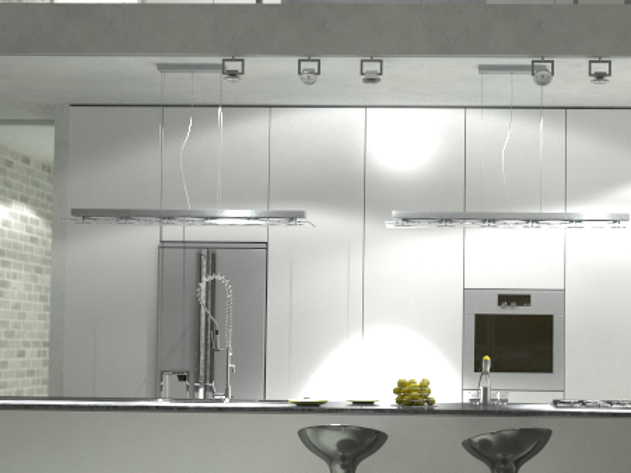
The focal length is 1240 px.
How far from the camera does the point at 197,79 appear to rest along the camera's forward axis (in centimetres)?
806

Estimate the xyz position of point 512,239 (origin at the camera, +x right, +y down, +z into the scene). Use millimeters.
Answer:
(1367, 23, 8532)

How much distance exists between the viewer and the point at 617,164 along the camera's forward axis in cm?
849

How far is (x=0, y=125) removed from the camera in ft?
32.0

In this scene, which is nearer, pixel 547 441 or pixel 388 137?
pixel 547 441

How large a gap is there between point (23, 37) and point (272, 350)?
2670 millimetres

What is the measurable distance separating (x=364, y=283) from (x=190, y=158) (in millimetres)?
1506

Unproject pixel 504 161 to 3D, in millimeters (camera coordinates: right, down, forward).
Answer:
(1314, -522, 8587)

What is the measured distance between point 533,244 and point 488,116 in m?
0.94

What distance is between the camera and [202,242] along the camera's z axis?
8941mm

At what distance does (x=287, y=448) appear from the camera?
6.71 meters

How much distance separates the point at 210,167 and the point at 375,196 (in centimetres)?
118

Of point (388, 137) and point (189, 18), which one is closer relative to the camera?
point (189, 18)

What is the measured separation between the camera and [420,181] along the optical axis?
8648mm

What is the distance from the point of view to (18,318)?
9600 mm

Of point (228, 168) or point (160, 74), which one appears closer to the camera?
point (160, 74)

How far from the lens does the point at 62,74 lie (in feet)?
26.5

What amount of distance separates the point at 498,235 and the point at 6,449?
3.57m

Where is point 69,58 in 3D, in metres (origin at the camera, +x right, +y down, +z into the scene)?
(-1.45, -1.05, 7.58)

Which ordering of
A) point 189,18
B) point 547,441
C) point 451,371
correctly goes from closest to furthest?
point 547,441, point 189,18, point 451,371

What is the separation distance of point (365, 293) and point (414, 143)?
3.61 ft

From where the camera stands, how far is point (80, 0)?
12.2 meters

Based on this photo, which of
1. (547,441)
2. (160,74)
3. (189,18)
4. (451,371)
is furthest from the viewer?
(451,371)
